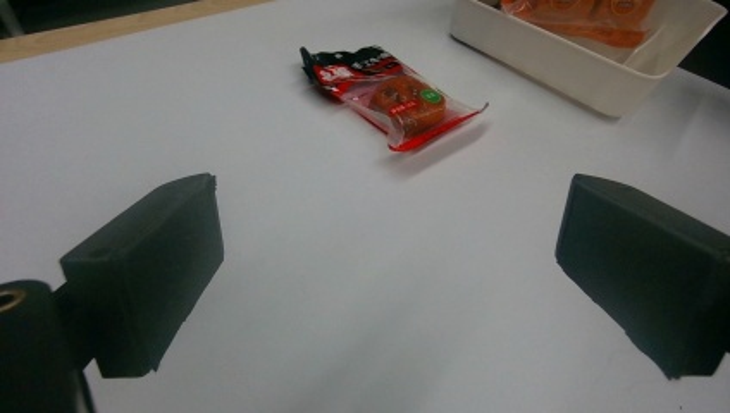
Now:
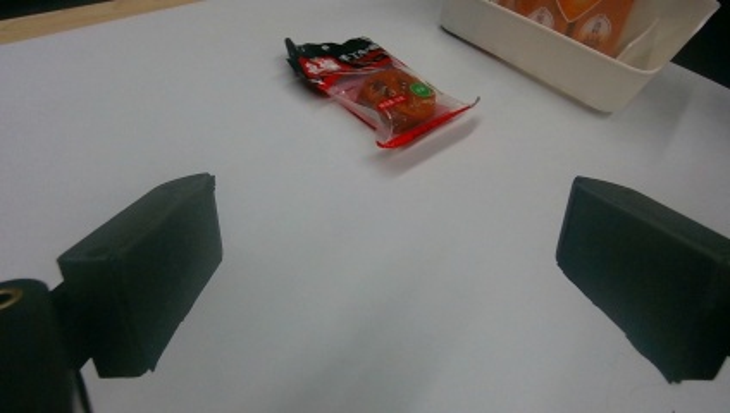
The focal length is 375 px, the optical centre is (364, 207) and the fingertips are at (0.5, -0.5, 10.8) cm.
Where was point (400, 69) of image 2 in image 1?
[410, 76]
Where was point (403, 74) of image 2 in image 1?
[414, 81]
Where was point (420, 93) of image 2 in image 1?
[431, 99]
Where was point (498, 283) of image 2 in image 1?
[504, 282]
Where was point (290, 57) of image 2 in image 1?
[305, 65]
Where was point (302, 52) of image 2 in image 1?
[316, 60]
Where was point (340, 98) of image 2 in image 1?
[352, 104]
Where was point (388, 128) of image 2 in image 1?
[399, 133]
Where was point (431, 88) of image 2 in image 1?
[441, 94]
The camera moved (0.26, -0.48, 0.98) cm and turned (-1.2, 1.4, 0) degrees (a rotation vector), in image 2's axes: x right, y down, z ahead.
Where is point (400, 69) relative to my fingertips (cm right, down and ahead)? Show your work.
In image 1: (410, 76)
Lens distortion: small
Without the rotation = (410, 76) rotated by (1.2, -1.4, 0) degrees = (401, 67)
Disparity in y = 67 − 69 = -2 px, too small to triangulate
Estimated depth ≈ 32.6 cm
Right of the camera = (x − centre x) × depth / focal length = (400 − 364) × 32.6 / 375 = 3.1 cm
Down from the camera = (y − centre y) × depth / focal length = (69 − 207) × 32.6 / 375 = -12.0 cm
Offset = (right, down, depth) − fingertips = (3.1, -12.0, 32.6) − (0.5, -0.5, 10.8) = (2.6, -11.5, 21.8) cm
Would closing now pinch that exact spot? no
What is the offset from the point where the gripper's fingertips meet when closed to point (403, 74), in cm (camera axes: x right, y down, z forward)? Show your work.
In image 1: (414, 81)
Lens distortion: small
Without the rotation = (414, 81) rotated by (1.2, -1.4, 0) degrees = (405, 73)
Disparity in x = 405 − 403 = 2 px, too small to triangulate
Estimated depth ≈ 31.2 cm
Right of the camera = (x − centre x) × depth / focal length = (403 − 364) × 31.2 / 375 = 3.2 cm
Down from the camera = (y − centre y) × depth / focal length = (74 − 207) × 31.2 / 375 = -11.1 cm
Offset = (right, down, depth) − fingertips = (3.2, -11.1, 31.2) − (0.5, -0.5, 10.8) = (2.7, -10.6, 20.4) cm
Would closing now pinch that exact spot? no
